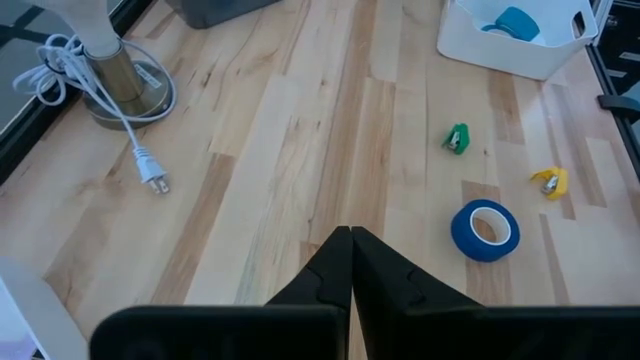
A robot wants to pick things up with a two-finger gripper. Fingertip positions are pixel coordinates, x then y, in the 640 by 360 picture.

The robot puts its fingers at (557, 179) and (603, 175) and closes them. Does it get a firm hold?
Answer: No

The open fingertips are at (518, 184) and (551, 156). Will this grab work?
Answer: No

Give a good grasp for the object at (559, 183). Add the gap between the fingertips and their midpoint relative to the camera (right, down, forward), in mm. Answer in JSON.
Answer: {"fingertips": [[532, 166], [569, 200]], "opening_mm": 56, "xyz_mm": [277, 0, 390]}

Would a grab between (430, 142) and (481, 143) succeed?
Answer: Yes

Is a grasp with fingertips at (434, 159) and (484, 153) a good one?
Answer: No

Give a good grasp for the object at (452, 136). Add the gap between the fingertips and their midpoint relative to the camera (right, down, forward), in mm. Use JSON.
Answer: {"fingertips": [[438, 140], [471, 142]], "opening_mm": 43, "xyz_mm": [169, -53, 411]}

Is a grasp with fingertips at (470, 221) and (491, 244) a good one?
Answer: No

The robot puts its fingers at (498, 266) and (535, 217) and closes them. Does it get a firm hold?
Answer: No

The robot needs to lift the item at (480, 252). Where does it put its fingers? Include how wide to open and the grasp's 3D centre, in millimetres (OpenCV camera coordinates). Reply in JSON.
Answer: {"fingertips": [[453, 202], [510, 265]], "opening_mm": 84, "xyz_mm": [170, 53, 345]}

